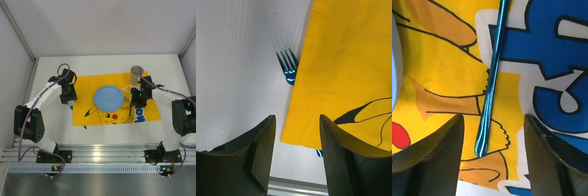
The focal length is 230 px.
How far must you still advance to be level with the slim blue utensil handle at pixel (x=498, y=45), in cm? About 2.2 cm along the axis.
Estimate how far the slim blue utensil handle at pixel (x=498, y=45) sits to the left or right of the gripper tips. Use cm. 0.3 cm right to line up with the slim blue utensil handle at pixel (x=498, y=45).
